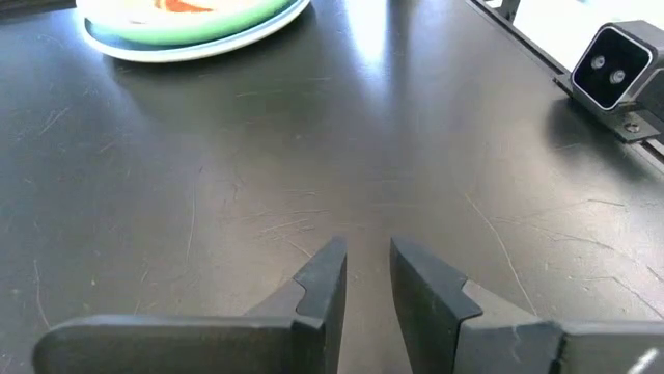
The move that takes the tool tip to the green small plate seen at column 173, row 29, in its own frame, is 16.2 cm to the left, 9.0 cm up and 24.6 cm forward.
